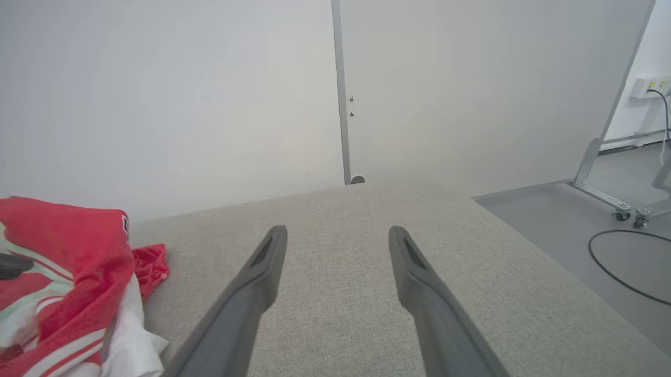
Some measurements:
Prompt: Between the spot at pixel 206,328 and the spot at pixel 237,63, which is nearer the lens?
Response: The spot at pixel 206,328

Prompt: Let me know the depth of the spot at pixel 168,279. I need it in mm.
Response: 300 mm

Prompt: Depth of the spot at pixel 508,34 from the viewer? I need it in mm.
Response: 662 mm

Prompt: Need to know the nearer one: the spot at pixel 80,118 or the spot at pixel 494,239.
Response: The spot at pixel 494,239

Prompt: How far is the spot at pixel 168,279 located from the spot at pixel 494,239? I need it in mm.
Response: 410 mm

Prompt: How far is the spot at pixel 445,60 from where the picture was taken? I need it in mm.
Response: 663 mm

